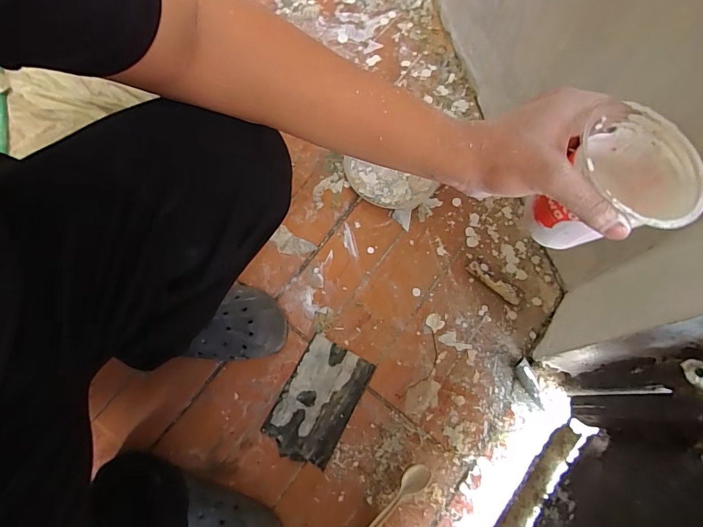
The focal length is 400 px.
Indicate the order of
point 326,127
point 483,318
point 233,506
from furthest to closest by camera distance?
point 483,318
point 233,506
point 326,127

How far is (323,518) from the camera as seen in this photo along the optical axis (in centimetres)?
59.4

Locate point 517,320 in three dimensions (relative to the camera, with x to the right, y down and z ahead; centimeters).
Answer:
(28.1, 9.7, 68.0)

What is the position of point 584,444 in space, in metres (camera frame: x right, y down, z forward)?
(0.321, 0.249, 0.553)

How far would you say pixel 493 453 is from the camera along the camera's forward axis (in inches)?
24.45

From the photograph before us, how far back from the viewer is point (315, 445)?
0.623 meters

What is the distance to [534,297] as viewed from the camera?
0.694 m

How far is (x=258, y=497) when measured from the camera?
60.0 cm

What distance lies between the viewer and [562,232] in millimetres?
326

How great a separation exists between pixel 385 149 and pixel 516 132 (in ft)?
0.309

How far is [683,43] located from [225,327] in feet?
2.085

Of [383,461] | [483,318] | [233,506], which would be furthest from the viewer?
[483,318]

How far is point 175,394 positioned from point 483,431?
0.490 metres

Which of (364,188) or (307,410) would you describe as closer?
(307,410)

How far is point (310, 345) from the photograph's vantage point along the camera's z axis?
26.22 inches

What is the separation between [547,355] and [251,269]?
49.3 cm

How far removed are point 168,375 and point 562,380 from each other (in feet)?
2.059

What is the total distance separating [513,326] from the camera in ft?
2.223

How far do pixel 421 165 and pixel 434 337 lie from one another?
0.420 metres

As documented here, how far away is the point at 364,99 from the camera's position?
291 mm

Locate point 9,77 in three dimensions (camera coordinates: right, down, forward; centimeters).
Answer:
(-66.9, -36.4, 79.8)

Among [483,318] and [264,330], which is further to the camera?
[483,318]

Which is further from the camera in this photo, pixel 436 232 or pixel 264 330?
pixel 436 232
